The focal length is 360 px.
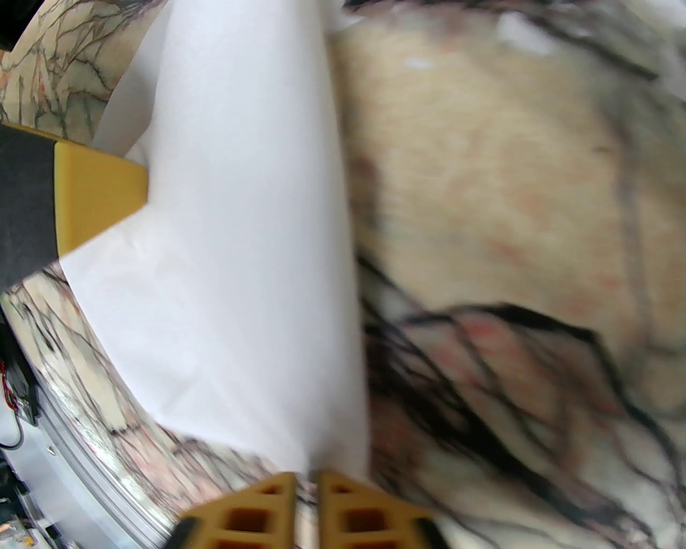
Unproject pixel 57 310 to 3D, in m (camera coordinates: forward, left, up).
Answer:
(0.171, 0.148, -0.019)

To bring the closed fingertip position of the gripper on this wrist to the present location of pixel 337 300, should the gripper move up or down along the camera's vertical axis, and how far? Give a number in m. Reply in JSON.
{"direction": "up", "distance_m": 0.043}

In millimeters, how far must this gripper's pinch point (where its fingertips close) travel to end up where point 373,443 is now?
17

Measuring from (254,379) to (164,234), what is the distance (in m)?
0.057

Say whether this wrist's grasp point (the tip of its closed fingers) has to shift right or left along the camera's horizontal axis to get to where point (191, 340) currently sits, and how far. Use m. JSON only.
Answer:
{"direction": "left", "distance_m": 0.042}

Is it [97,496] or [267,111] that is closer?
[267,111]

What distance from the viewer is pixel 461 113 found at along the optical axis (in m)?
0.073

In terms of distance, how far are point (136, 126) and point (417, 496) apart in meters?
0.163

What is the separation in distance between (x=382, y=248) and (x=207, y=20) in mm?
97

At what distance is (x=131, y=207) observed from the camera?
0.362 feet

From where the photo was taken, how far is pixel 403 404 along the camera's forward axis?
89mm

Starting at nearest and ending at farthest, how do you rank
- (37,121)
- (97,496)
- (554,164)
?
(554,164) < (37,121) < (97,496)

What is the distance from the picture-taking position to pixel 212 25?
9.3 centimetres

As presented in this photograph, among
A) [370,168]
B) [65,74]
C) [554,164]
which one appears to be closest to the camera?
[554,164]

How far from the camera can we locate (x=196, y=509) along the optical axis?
62 mm

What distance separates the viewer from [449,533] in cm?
8.6

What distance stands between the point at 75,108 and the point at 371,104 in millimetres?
160

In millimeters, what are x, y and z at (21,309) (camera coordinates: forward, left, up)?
(210, 227, -25)

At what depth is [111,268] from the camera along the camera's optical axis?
0.134 m

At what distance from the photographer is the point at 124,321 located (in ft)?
0.441

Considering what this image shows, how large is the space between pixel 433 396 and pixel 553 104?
8.0 centimetres

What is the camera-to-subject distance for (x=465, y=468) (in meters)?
0.083

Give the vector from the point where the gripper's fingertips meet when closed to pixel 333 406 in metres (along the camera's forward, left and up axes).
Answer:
(0.003, -0.004, 0.014)

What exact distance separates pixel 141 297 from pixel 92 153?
0.195 feet

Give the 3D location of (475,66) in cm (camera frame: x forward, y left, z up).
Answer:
(6.9, -4.0, 5.1)

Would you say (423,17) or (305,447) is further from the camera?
(305,447)

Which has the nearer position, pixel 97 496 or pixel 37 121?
pixel 37 121
